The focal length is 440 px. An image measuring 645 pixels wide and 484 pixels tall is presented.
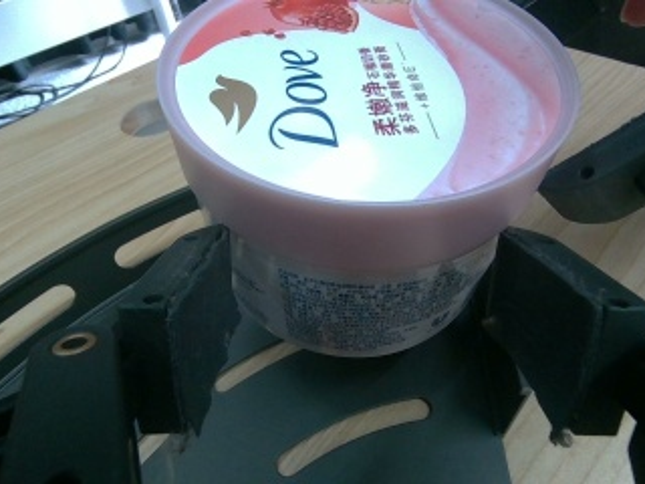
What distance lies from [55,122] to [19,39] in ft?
4.67

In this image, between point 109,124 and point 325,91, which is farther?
point 109,124

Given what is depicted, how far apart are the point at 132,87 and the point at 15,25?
4.614 feet

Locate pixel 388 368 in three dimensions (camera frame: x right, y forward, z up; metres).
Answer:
(0.025, 0.167, -0.048)

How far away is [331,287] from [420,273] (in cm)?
1.7

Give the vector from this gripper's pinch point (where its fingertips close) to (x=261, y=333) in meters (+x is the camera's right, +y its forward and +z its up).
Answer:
(-0.035, 0.069, -0.031)

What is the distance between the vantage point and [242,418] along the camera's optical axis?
0.16 m

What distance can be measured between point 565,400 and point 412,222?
0.123 feet

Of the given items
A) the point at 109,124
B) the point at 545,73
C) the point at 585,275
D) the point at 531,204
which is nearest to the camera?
the point at 585,275

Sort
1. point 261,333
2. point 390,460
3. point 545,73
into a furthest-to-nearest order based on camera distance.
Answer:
point 261,333 > point 390,460 > point 545,73

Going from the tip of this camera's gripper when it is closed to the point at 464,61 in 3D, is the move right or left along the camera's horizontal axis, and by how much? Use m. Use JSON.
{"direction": "right", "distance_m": 0.020}

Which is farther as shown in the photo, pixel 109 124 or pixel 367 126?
pixel 109 124

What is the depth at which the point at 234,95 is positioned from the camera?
8.5 centimetres

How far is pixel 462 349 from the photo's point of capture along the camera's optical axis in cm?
16.8

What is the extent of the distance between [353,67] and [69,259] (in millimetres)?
144

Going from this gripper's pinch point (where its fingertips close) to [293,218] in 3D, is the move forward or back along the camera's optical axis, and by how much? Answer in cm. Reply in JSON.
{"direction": "back", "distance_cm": 4.0}

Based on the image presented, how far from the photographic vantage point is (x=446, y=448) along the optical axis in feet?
0.48

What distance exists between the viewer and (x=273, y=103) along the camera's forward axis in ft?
0.28

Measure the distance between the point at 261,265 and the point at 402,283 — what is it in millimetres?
29

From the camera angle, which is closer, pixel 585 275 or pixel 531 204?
pixel 585 275

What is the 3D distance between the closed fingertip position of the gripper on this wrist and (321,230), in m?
0.04

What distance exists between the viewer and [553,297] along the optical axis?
0.235 ft

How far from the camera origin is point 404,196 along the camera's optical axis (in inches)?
2.73

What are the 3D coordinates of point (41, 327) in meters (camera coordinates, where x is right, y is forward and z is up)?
(-0.120, 0.186, -0.037)

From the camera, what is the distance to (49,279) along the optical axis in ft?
0.57

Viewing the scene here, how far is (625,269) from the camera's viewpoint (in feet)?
0.62

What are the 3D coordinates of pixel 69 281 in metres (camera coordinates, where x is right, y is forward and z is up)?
(-0.104, 0.180, -0.016)
